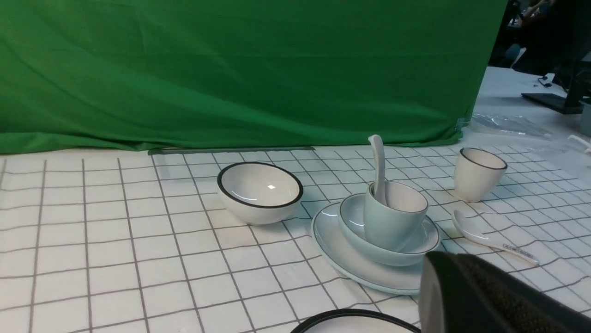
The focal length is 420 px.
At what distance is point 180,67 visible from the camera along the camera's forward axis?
0.640 metres

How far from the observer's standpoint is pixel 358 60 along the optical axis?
75.6 cm

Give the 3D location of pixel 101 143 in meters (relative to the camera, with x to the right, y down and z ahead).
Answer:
(-0.296, -0.043, 0.635)

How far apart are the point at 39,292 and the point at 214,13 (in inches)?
17.02

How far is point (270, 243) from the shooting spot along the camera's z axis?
520 millimetres

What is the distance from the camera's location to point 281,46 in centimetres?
68.5

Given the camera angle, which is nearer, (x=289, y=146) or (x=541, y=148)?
(x=289, y=146)

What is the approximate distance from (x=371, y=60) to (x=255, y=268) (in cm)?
46.6

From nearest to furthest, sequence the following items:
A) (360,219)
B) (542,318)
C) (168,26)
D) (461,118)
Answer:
(542,318) → (360,219) → (168,26) → (461,118)

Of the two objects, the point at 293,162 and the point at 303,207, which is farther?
the point at 293,162

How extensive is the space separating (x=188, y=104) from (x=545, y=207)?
2.135ft

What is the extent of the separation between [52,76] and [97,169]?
0.459 feet

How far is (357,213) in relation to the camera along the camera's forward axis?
0.563 m

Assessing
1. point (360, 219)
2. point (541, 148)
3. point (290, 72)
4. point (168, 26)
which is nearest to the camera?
point (360, 219)

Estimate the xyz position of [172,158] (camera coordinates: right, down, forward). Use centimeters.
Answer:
(-19.4, -2.1, 65.3)

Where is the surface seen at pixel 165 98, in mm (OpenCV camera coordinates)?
(-203, -113, 646)

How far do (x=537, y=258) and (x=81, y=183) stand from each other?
0.641 meters

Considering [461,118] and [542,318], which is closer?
[542,318]

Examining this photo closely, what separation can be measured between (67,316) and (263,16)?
1.594 feet

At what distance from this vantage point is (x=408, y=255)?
0.471 meters

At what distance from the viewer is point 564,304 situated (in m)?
0.526

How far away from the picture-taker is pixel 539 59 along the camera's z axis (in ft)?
4.938

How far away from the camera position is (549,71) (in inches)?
59.44
